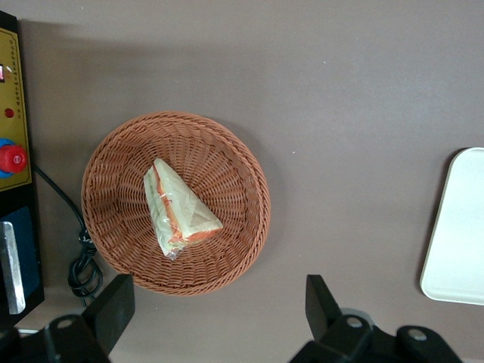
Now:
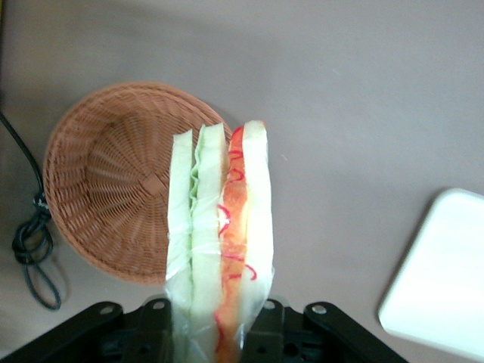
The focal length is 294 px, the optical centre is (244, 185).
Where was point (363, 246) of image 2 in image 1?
[388, 220]
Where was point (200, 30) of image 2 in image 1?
[191, 55]
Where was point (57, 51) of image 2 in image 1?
[74, 103]
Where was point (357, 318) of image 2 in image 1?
[399, 291]
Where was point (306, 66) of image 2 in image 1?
[295, 64]
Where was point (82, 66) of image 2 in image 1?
[97, 111]
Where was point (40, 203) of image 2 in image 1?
[85, 240]
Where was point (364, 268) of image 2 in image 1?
[394, 241]
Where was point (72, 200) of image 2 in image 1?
[111, 231]
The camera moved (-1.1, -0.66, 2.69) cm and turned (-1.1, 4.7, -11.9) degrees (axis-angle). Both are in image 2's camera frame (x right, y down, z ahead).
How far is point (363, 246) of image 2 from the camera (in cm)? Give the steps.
In image 1: (388, 220)
Lens distortion: small
Without the rotation = (388, 220) rotated by (1.1, -4.7, 11.9) degrees = (350, 239)
Parallax in x = 350 - 363 = -13 px
Pixels from centre = 350 - 244 = 106 px
Depth = (focal length * move right - pixels from centre * move ahead) / parallax = (294 * (-1.1) - 106 * 2.69) / (-13) = (-323.4 - 285.14) / (-13) = -608.54 / (-13) = 46.8 cm
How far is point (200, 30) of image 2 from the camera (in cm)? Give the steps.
In image 1: (191, 55)
Lens distortion: small
Without the rotation = (191, 55) rotated by (1.1, -4.7, 11.9) degrees = (195, 35)
Parallax in x = 195 - 200 = -5 px, too small to triangulate
Estimated depth ≈ 40.7 cm
